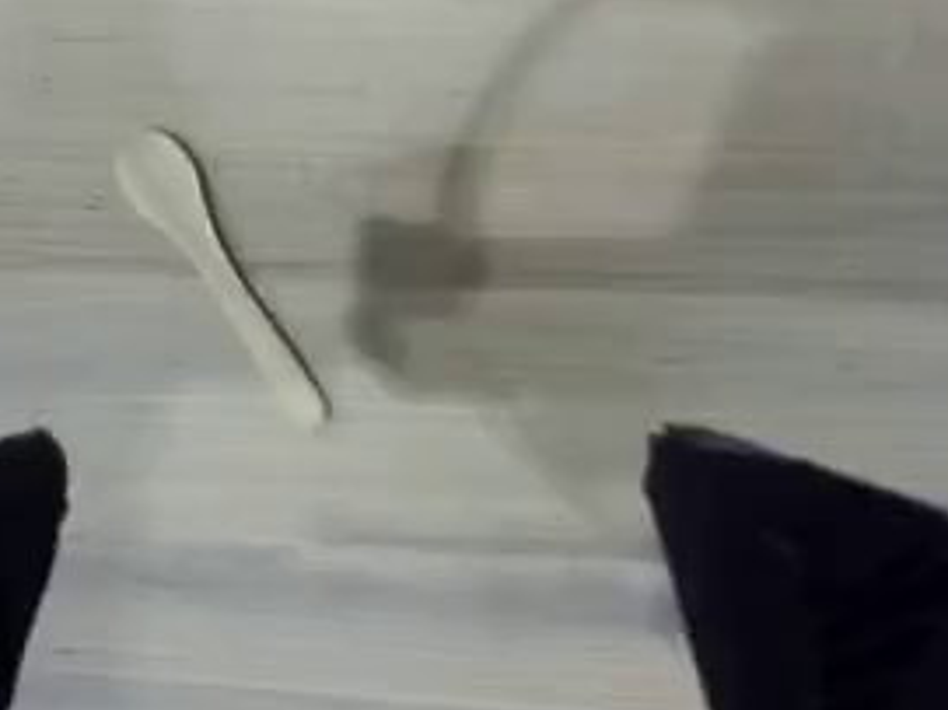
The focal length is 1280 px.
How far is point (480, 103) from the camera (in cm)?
39.5
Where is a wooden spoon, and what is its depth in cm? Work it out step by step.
Pixel: (159, 169)
Endpoints: (135, 140), (324, 423)
Apparent size = sqrt((324 - 135)**2 + (423 - 140)**2) = 340 px
Actual size ~ 11.0 cm
Depth = focal length * actual size / apparent size = 1280 * 11.0 / 340 = 41.4 cm
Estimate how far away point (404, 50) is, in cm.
39.6
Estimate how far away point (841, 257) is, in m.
0.388
